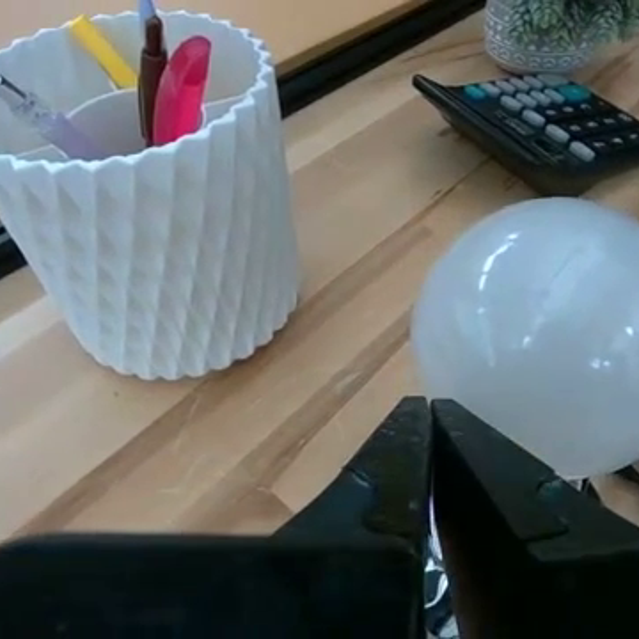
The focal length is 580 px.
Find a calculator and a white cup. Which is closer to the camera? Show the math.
Calculator: pixel (556, 134), depth ≈ 35.5 cm
White cup: pixel (149, 229), depth ≈ 19.5 cm
Depths: 19.5 < 35.5
Closer to the camera: white cup
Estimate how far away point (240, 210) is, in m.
0.21
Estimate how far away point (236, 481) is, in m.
0.23
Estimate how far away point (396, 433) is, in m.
0.09
